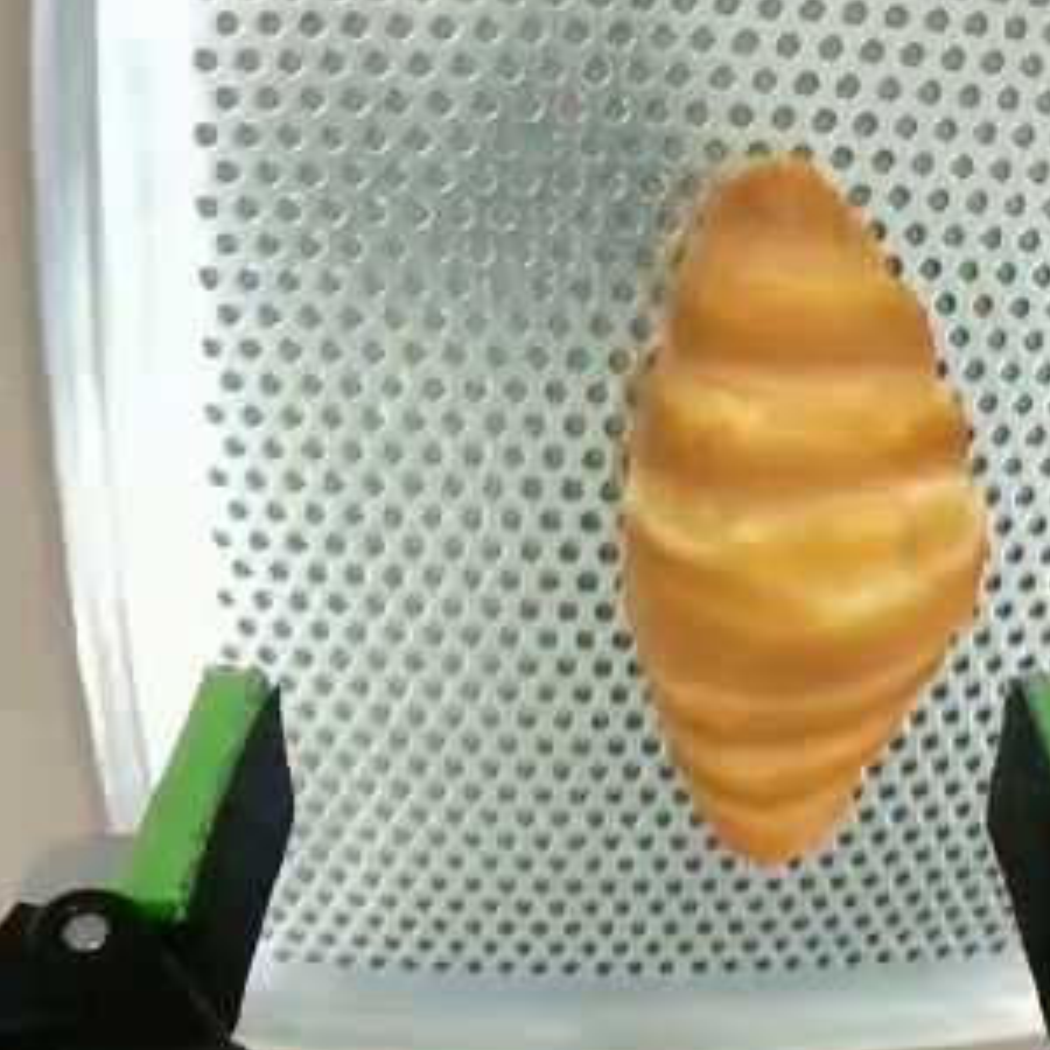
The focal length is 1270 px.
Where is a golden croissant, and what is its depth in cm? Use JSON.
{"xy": [803, 519], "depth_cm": 21.3}
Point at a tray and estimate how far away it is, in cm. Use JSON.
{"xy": [414, 5], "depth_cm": 22.5}
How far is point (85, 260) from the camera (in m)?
0.233
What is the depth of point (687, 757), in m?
0.245
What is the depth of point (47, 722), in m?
0.268
